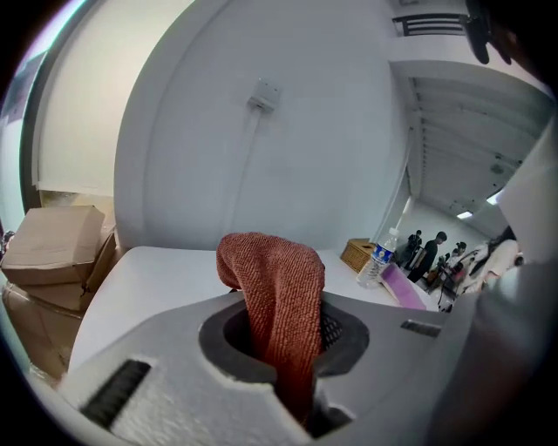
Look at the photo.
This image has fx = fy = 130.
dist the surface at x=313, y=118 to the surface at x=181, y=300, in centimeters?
Close to 68.9 cm.

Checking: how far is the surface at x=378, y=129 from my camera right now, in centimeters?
68.0 cm from the camera.

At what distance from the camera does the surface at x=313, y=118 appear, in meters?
Around 0.434 m.

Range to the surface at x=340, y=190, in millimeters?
694 mm.

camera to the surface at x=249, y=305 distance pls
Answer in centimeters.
The surface at x=249, y=305 sits about 7.8 cm away.

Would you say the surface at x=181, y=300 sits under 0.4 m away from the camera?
Yes

